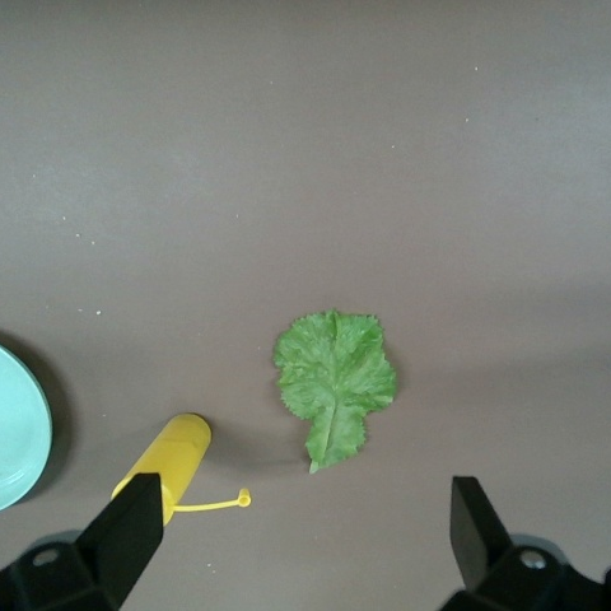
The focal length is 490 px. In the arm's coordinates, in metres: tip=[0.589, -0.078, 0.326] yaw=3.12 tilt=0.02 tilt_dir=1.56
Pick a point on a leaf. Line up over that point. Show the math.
Leaf: at (336, 374)
Going straight down, the gripper lands at: (330, 322)
Error right in the picture ~ 0.006 m
Error up in the picture ~ -0.053 m
Picture right, in the arm's axes = (cos(yaw), sin(yaw)) = (cos(3.12), sin(3.12)) = (-1.000, 0.022)
Picture up, in the arm's axes = (-sin(yaw), cos(yaw)) = (-0.022, -1.000)
Move = error right * picture right + error up * picture up = 0.006 * (-1.000, 0.022) + (-0.053) * (-0.022, -1.000) = (-0.005, 0.053) m
New position = tip + move = (0.589, -0.078) + (-0.005, 0.053) = (0.584, -0.025) m
Length of the move = sqrt((-0.005)**2 + 0.053**2) = 0.053 m
Lined up before moving (within 0.02 m)? 0.053 >= 0.02, so no
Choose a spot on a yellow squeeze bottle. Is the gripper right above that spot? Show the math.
Yellow squeeze bottle: at (176, 452)
Going straight down, the gripper lands at: (330, 322)
Error right in the picture ~ -0.134 m
Error up in the picture ~ -0.101 m
Picture right, in the arm's axes = (cos(yaw), sin(yaw)) = (cos(3.12), sin(3.12)) = (-1.000, 0.022)
Picture up, in the arm's axes = (-sin(yaw), cos(yaw)) = (-0.022, -1.000)
Move = error right * picture right + error up * picture up = -0.134 * (-1.000, 0.022) + (-0.101) * (-0.022, -1.000) = (0.136, 0.098) m
New position = tip + move = (0.589, -0.078) + (0.136, 0.098) = (0.725, 0.020) m
Length of the move = sqrt(0.136**2 + 0.098**2) = 0.168 m
Lined up (within 0.02 m)? 0.168 >= 0.02, so no
